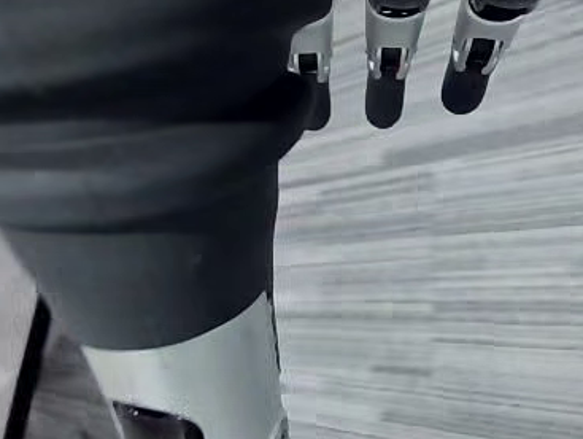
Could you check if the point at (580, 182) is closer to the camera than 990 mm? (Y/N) Y
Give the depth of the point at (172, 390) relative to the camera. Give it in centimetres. 6.6 cm
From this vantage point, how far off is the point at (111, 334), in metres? 0.063 m
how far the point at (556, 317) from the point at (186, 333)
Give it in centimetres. 60.7 cm
